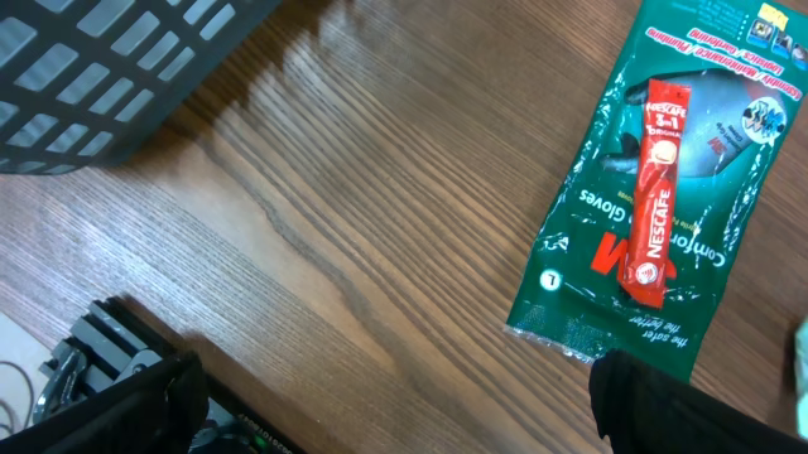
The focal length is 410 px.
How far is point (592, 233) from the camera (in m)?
0.284
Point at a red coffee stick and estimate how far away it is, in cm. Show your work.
Position in the image: (644, 270)
Opposite edges: (640, 303), (674, 84)
Apparent size = √((674 − 640)² + (303 − 84)²) = 222 px
Real size ≈ 15.5 cm
Depth = focal length × real size ÷ apparent size = 410 × 15.5 ÷ 222 = 28.6 cm
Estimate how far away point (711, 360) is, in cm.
29.7
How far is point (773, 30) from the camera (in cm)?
28.9
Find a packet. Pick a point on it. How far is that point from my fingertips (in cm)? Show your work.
Where the fingertips would meet: at (401, 372), depth ≈ 9.5 cm
Packet: at (722, 48), depth ≈ 28.7 cm
Forward = object depth − fingertip depth = 28.7 − 9.5 = 19.2 cm
Right of the fingertips ≈ 22.6 cm
Down from the fingertips ≈ -16.1 cm
Straight-line distance = √(forward² + right² + down²) = √(19.2² + 22.6² + (-16.1)²) = 33.7 cm
